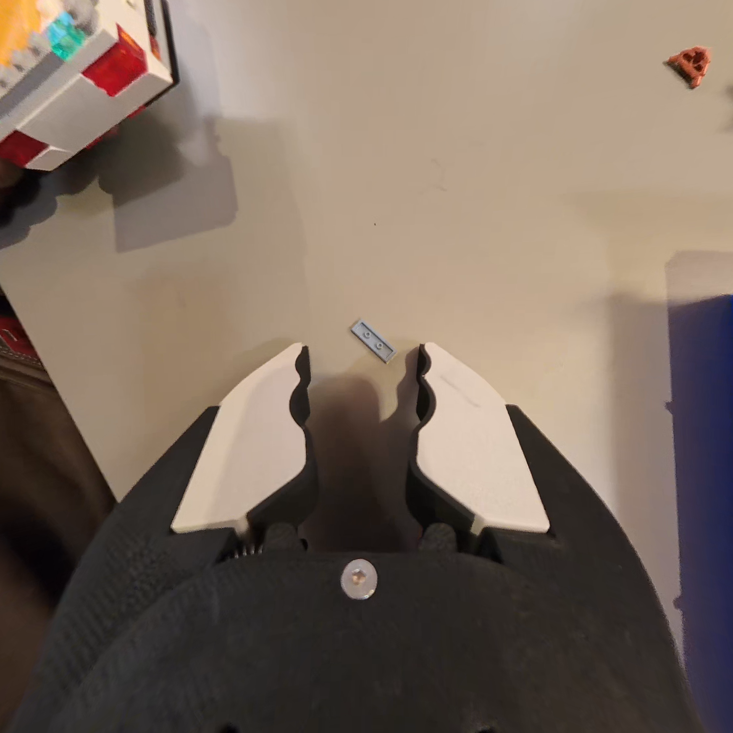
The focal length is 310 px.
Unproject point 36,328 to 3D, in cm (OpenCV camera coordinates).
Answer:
(-17.9, -2.1, 16.7)

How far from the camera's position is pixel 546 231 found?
0.153 m

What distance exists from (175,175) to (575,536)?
0.786 ft

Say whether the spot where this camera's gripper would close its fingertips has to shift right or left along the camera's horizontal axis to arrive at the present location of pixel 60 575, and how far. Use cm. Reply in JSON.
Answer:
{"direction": "left", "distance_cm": 14.4}

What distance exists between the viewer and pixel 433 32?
0.180 metres

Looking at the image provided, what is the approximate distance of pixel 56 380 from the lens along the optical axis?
160 millimetres

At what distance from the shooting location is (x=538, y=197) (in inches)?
6.15

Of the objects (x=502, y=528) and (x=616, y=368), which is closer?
(x=502, y=528)

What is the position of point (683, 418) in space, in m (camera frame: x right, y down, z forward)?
(0.136, 0.022, 0.131)

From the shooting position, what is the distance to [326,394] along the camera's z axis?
14.7 centimetres

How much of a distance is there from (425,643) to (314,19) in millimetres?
295

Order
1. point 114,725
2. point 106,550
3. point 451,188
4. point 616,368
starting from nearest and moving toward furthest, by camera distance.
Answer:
point 114,725, point 106,550, point 616,368, point 451,188

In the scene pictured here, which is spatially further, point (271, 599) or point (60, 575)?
point (60, 575)

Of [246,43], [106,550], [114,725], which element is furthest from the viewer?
[246,43]

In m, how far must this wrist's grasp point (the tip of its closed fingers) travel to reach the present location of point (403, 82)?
0.159

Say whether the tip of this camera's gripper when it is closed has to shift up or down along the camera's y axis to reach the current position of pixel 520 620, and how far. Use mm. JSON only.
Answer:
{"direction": "down", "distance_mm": 46}

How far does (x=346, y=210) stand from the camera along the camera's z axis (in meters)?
0.164

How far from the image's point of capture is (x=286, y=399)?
0.310ft

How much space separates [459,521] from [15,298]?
250 mm

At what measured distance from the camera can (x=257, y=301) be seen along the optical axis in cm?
15.9

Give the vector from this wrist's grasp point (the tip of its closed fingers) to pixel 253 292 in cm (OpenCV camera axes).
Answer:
(-5.8, -3.0, 1.6)

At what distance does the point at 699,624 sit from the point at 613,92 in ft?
0.814

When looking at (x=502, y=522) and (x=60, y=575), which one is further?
(x=60, y=575)

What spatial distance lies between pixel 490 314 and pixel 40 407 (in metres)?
0.233

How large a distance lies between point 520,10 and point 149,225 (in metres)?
0.245

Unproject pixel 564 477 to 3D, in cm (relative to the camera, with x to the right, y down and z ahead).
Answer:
(4.5, 2.6, 7.1)

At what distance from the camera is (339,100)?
0.177 metres
